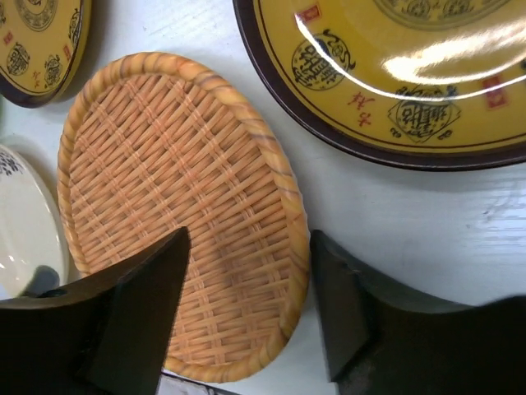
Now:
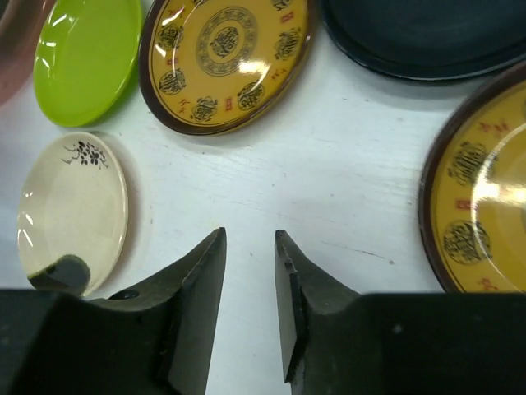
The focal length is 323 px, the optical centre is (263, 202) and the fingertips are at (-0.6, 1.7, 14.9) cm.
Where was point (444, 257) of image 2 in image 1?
[300, 93]
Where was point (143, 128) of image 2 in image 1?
[26, 119]
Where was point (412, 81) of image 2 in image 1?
out of view
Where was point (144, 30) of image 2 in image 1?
out of view
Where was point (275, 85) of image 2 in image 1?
out of view
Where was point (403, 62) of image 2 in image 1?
out of view
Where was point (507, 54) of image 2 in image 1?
out of view
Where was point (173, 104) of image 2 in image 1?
[28, 81]
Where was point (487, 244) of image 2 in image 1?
[346, 51]
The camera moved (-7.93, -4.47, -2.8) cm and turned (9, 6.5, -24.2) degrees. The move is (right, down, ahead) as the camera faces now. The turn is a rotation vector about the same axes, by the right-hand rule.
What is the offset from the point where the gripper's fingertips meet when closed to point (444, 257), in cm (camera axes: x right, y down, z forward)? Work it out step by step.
In image 1: (300, 93)
Lens distortion: small
Corrected for the turn = (300, 93) rotated by (-9, -6.5, 24.2) degrees = (293, 163)
Shift in x = 293 − 444 = -151 px
Pixels from centre = 293 − 263 = 30 px
Depth = (focal length × move right − pixels from centre × move ahead) / shift = (323 × (-7.93) − 30 × (-2.8)) / (-151) = (-2561.39 − (-84)) / (-151) = -2477.39 / (-151) = 16.4 cm
Right of the camera ≈ 9.3 cm
Down from the camera ≈ 2.9 cm
Offset = (right, down, depth) − fingertips = (9.3, 2.9, 16.4) − (-0.6, 1.7, 14.9) = (9.9, 1.2, 1.5) cm
Between the fingers? no
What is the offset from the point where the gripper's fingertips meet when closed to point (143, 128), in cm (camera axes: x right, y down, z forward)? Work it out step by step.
In image 1: (26, 119)
Lens distortion: small
Corrected for the turn = (26, 119) rotated by (-9, -6.5, 24.2) degrees = (28, 66)
Shift in x = 28 − 143 = -115 px
Pixels from centre = 28 − 263 = -235 px
Depth = (focal length × move right − pixels from centre × move ahead) / shift = (323 × (-7.93) − (-235) × (-2.8)) / (-115) = (-2561.39 − 658) / (-115) = -3219.39 / (-115) = 28.0 cm
Right of the camera = (x − centre x) × depth / focal length = (143 − 263) × 28.0 / 323 = -10.4 cm
Down from the camera = (y − centre y) × depth / focal length = (128 − 202) × 28.0 / 323 = -6.4 cm
Offset = (right, down, depth) − fingertips = (-10.4, -6.4, 28.0) − (-0.6, 1.7, 14.9) = (-9.8, -8.1, 13.1) cm
Between the fingers? no
